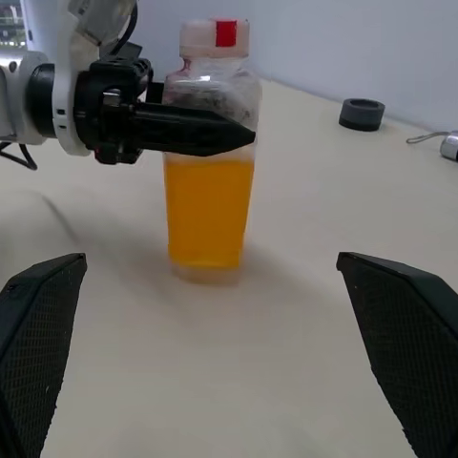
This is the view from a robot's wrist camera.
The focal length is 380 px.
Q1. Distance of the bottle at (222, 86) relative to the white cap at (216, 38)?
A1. 3.3 cm

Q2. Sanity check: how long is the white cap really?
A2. 4.3 cm

